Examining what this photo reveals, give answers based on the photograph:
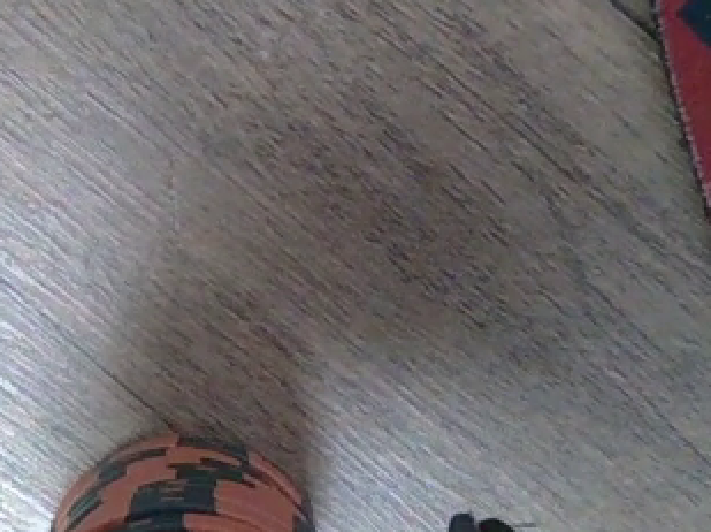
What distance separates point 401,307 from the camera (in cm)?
13.3

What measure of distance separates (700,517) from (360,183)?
0.236 feet

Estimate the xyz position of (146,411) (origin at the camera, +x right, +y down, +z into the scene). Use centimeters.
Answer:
(-3.1, 2.2, 13.1)

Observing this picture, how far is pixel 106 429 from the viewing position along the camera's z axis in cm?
13.1

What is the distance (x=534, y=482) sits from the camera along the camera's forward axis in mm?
141

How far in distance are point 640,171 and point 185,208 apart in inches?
2.52

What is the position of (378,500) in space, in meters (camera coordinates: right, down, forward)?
(0.003, 0.035, 0.138)

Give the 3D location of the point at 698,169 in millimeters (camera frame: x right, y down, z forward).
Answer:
(46, -13, 132)

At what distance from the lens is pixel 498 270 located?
13.4cm

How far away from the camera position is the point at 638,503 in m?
0.14

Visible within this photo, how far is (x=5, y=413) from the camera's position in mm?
129

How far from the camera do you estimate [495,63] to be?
128 millimetres

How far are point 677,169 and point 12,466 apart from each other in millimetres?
106

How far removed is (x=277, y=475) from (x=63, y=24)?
7.1 cm

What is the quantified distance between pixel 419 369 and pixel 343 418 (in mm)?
13

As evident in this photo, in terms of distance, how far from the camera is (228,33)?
123mm

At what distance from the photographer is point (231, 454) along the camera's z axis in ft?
0.42

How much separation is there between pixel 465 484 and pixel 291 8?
0.07 meters
